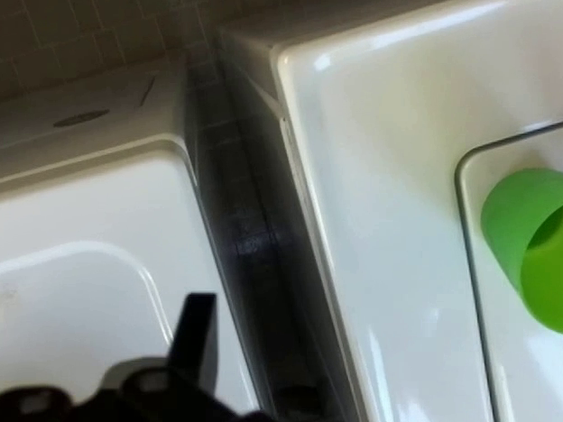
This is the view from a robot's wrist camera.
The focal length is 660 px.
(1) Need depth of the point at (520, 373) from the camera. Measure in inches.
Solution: 17.1
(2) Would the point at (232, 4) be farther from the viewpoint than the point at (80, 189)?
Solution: yes
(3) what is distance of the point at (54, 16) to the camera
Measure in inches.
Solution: 46.9
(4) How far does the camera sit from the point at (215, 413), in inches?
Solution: 3.9
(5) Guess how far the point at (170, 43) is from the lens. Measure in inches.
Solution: 48.4
